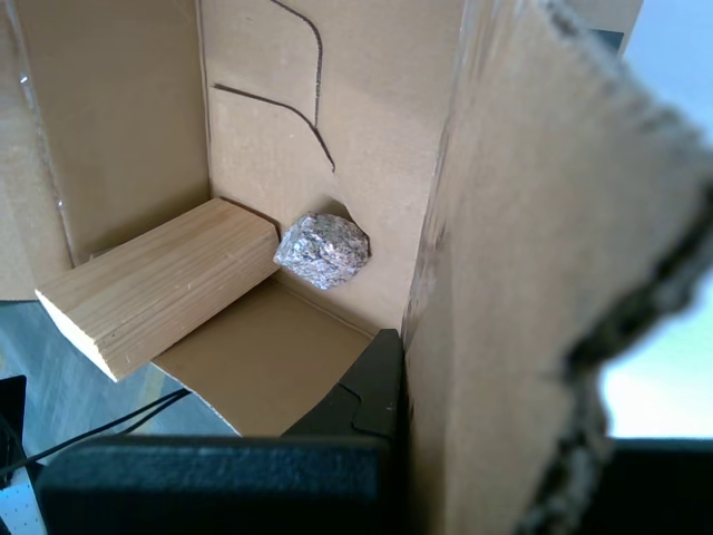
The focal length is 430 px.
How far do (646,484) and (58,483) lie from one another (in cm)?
4.6

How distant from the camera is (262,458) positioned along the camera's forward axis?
0.03 m

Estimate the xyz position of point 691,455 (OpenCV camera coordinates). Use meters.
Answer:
(0.026, 0.015, 0.034)

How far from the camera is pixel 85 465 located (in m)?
0.03

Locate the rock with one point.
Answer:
[322,251]

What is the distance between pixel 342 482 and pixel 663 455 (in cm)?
2.6

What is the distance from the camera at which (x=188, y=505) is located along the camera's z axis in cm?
3.3

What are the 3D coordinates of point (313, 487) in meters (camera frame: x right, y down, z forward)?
(-0.004, 0.017, 0.033)

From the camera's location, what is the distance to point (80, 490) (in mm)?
32

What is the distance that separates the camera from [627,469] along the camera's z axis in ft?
0.11

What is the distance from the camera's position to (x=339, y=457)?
0.03 metres

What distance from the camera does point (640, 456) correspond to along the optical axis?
34 millimetres

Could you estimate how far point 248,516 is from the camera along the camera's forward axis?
34mm
